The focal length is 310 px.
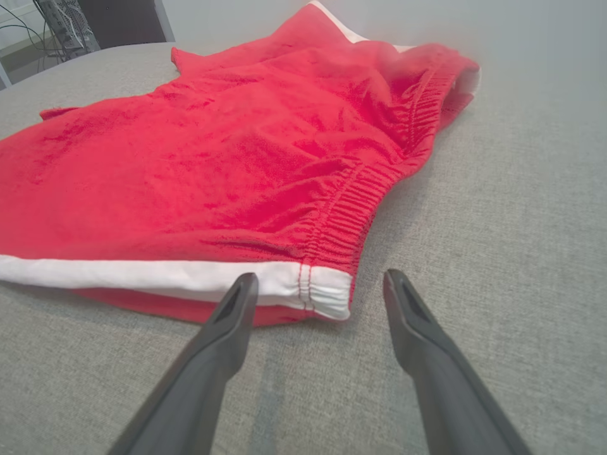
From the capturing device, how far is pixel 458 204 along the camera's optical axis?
0.15 metres

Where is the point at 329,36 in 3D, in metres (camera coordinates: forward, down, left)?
(0.292, -0.182, -0.024)

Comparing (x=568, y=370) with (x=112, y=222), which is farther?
(x=112, y=222)

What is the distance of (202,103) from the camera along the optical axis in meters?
0.24

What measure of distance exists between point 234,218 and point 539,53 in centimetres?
62.7

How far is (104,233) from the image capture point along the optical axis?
6.26 inches

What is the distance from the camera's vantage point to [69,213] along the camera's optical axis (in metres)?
0.17

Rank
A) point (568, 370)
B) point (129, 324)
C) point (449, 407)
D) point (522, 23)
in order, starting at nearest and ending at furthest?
point (449, 407) < point (568, 370) < point (129, 324) < point (522, 23)

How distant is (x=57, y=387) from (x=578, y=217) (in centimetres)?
24.1

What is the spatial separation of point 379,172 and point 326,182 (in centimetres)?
2.2

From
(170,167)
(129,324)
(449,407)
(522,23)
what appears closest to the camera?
(449,407)

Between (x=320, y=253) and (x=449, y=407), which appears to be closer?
(x=449, y=407)

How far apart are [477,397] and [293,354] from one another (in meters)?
0.07

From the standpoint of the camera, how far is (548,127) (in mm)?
179

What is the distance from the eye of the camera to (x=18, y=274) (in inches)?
6.07

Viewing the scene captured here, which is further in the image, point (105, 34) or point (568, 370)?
point (105, 34)

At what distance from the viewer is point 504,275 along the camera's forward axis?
123 millimetres

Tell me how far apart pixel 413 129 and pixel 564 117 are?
0.374 ft

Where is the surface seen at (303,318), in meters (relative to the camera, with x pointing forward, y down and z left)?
(0.119, 0.035, 0.000)

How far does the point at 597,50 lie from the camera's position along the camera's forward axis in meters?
0.46

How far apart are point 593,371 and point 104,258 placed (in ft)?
0.64

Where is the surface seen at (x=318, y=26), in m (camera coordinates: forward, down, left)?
(0.293, -0.193, -0.015)

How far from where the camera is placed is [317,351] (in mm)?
116
